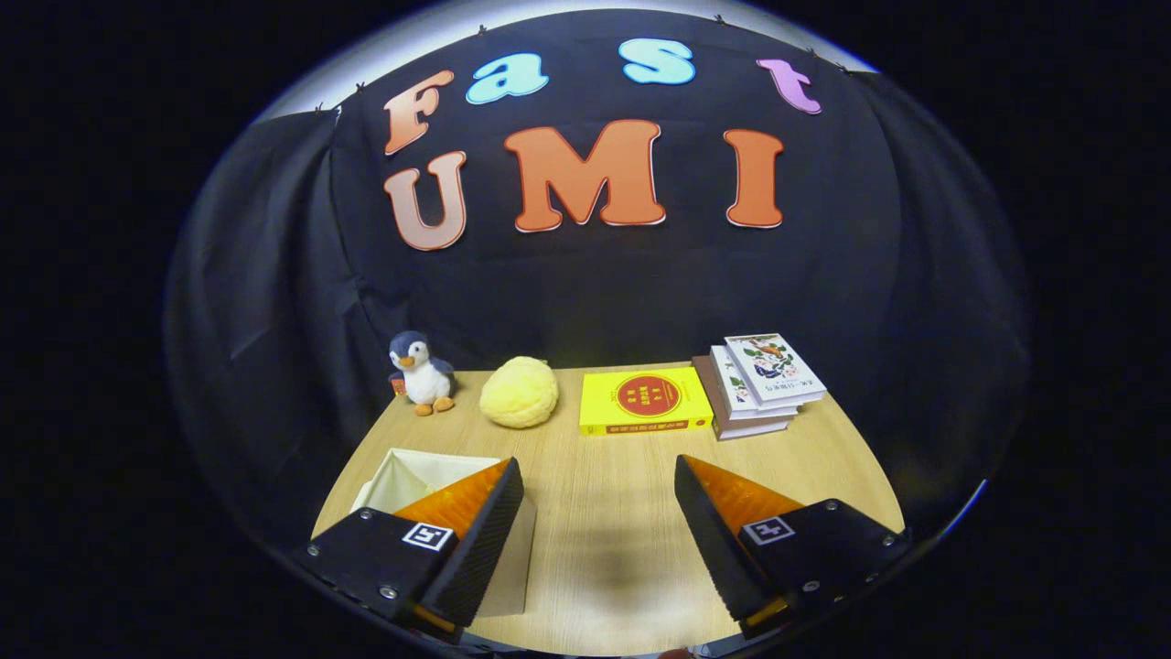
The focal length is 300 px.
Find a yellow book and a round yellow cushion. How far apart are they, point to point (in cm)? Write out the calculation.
Yellow book: pixel (636, 401), depth ≈ 62.3 cm
Round yellow cushion: pixel (518, 396), depth ≈ 57.2 cm
Offset in the image plane ≈ 24.1 cm
Depth offset = 62.3 − 57.2 = 5.1 cm
Distance = √(offset in the image plane² + depth offset²) = √(24.1² + 5.1²) = 24.6 cm
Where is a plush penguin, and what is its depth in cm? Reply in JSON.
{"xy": [424, 376], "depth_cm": 64.1}
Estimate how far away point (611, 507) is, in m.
0.428
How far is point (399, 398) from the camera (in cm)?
73.6
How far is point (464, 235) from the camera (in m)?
0.744
